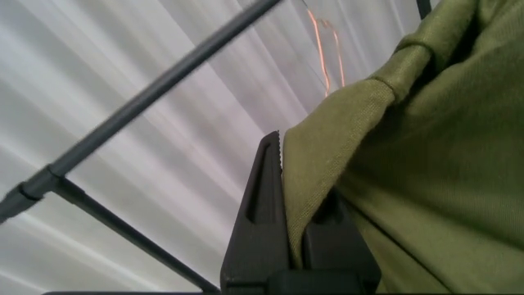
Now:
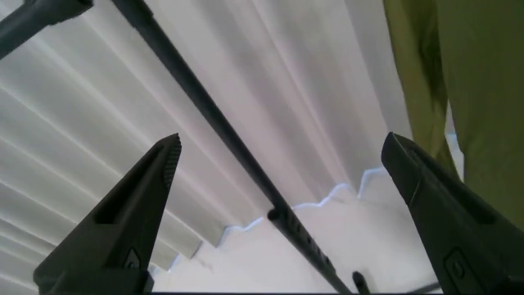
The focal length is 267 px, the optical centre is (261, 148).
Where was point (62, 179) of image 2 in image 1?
out of view
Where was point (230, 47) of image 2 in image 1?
[159, 154]
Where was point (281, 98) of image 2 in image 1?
[213, 184]
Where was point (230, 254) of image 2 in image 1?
out of view
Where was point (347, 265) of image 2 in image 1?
out of view
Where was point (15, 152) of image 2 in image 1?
out of view
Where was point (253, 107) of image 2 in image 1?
[190, 197]
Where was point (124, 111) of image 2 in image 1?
[67, 228]
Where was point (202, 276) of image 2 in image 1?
out of view
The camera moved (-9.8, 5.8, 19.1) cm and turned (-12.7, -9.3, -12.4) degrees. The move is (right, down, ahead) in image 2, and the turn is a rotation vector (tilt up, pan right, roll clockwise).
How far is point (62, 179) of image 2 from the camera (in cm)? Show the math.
Same point in image 1: out of view, so can't triangulate
Depth by eye ≈ 107.5 cm
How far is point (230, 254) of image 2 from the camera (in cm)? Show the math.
Same point in image 1: out of view, so can't triangulate
Depth by eye ≈ 138.9 cm
